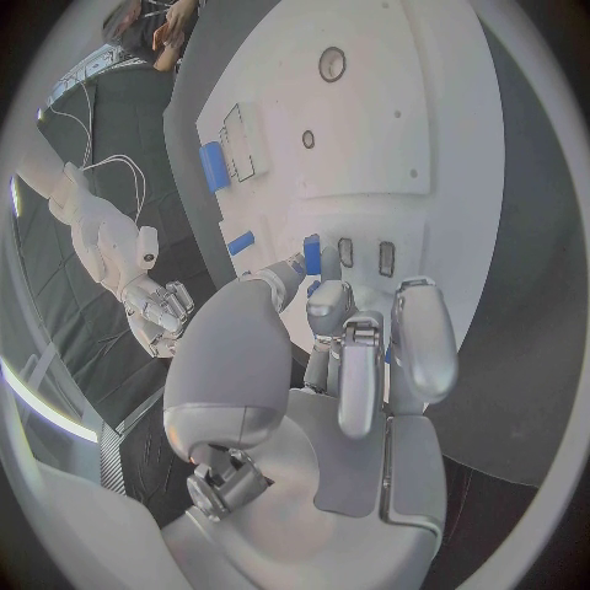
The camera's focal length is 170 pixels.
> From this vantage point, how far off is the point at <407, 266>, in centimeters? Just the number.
10.6
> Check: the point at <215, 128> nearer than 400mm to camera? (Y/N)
Y
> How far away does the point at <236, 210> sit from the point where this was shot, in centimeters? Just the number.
24.8
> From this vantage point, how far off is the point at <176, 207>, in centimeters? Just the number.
79.4
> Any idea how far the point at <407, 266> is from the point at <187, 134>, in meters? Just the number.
0.461
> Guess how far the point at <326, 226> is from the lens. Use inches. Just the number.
5.7
